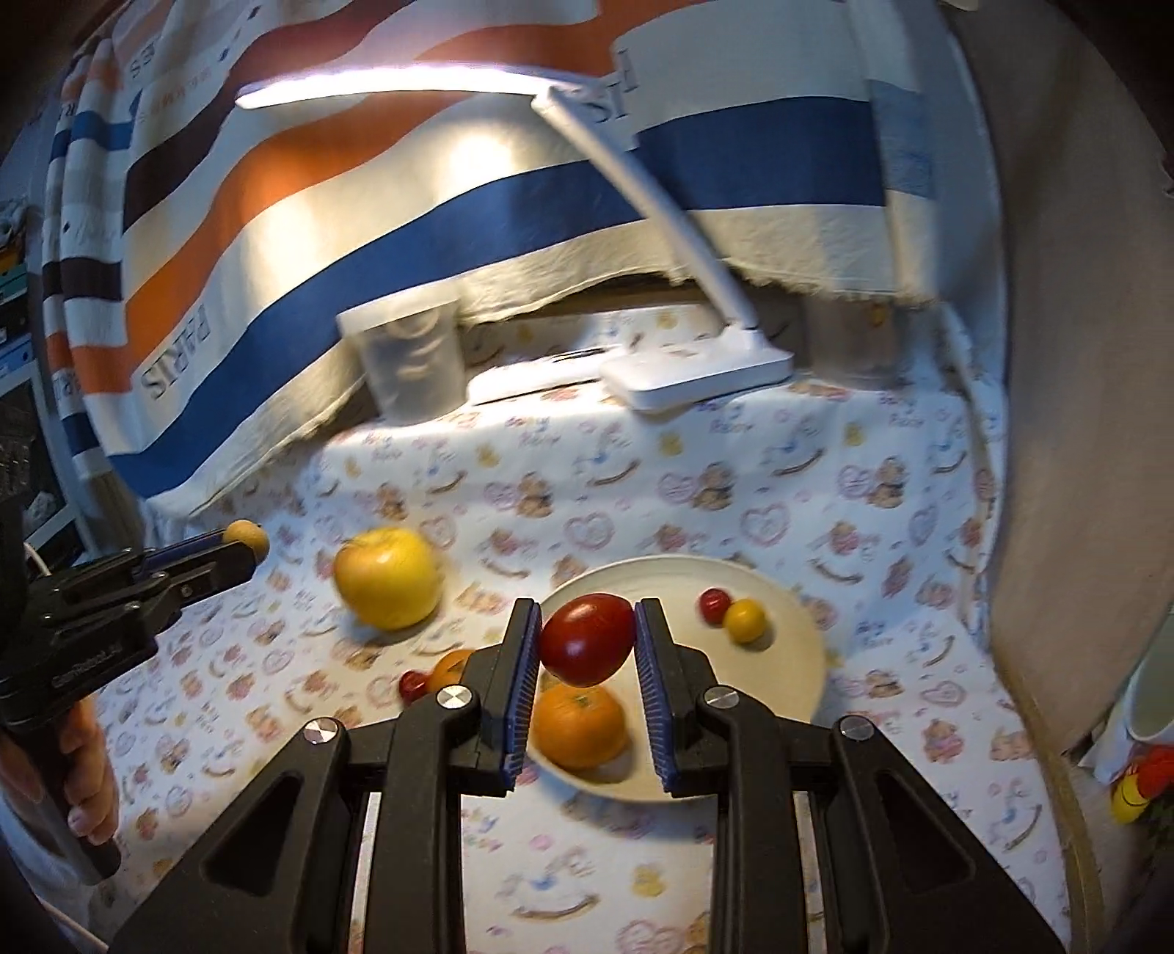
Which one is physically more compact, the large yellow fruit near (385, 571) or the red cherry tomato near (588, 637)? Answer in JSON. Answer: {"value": "red cherry tomato"}
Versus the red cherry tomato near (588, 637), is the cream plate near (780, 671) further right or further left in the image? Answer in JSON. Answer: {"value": "right"}
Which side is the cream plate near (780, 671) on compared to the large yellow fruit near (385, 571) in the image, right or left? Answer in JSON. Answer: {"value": "right"}
